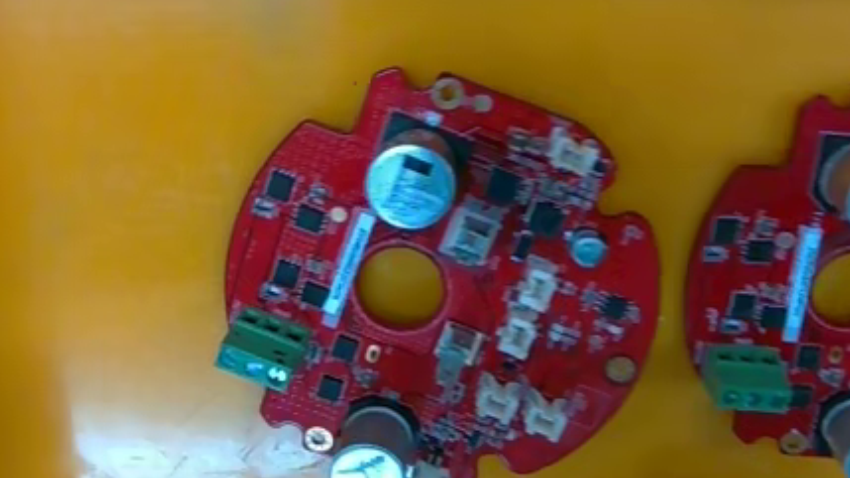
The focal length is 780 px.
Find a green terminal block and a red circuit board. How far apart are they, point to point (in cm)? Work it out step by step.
Green terminal block: at (734, 377), depth: about 17.1 cm
Red circuit board: at (585, 324), depth: about 16.3 cm
Difference in the image plane: about 3.7 cm
Depth difference = 17.1 - 16.3 = 0.8 cm
Total distance = sqrt(difference in the image plane^2 + depth difference^2) = sqrt(3.7^2 + 0.8^2) = 3.8 cm
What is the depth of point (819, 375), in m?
0.18
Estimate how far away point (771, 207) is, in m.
0.17
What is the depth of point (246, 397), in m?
0.18
